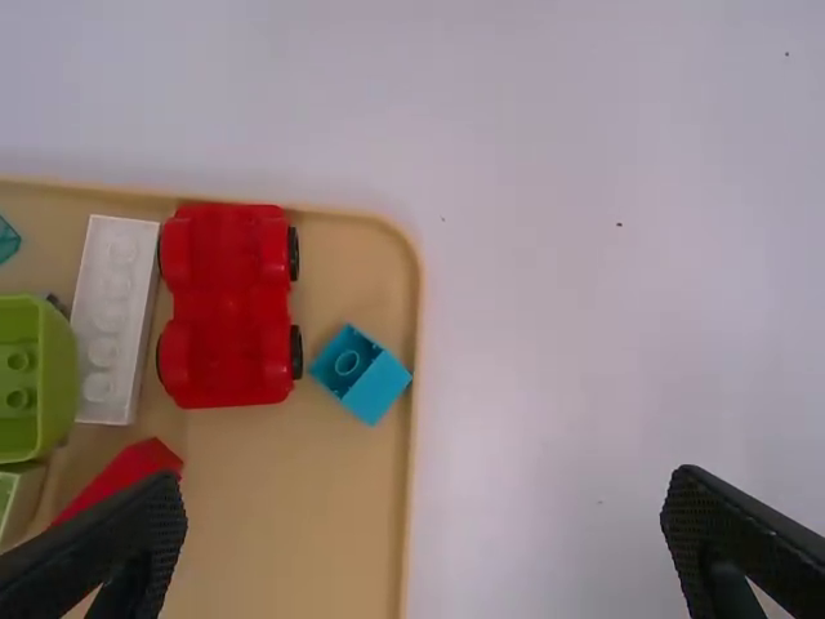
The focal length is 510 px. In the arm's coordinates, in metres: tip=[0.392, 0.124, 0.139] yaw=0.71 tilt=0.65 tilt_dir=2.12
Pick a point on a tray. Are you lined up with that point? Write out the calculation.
Tray: pixel (297, 490)
Where the gripper would land if it went straight down: (387, 441)
Error right in the picture ≈ -0.046 m
Error up in the picture ≈ -0.023 m
Picture right, in the arm's axes = (cos(yaw), sin(yaw)) = (cos(0.71), sin(0.71)) = (0.758, 0.652)
Picture up, in the arm's axes = (-sin(yaw), cos(yaw)) = (-0.652, 0.758)
Move = error right * picture right + error up * picture up = -0.046 * (0.758, 0.652) + (-0.023) * (-0.652, 0.758) = (-0.020, -0.047) m
Target = tip + move = (0.392, 0.124) + (-0.020, -0.047) = (0.372, 0.077) m
Distance to move = sqrt((-0.020)^2 + (-0.047)^2) = 0.051 m
Lined up (within 0.02 m)? 0.051 >= 0.02, so no
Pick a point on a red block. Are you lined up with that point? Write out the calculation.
Red block: pixel (230, 347)
Where the gripper would land if it went straight down: (387, 441)
Error right in the picture ≈ -0.074 m
Error up in the picture ≈ 0.045 m
Picture right, in the arm's axes = (cos(yaw), sin(yaw)) = (cos(0.71), sin(0.71)) = (0.758, 0.652)
Picture up, in the arm's axes = (-sin(yaw), cos(yaw)) = (-0.652, 0.758)
Move = error right * picture right + error up * picture up = -0.074 * (0.758, 0.652) + 0.045 * (-0.652, 0.758) = (-0.085, -0.014) m
Target = tip + move = (0.392, 0.124) + (-0.085, -0.014) = (0.307, 0.110) m
Distance to move = sqrt((-0.085)^2 + (-0.014)^2) = 0.086 m
Lined up (within 0.02 m)? 0.086 >= 0.02, so no
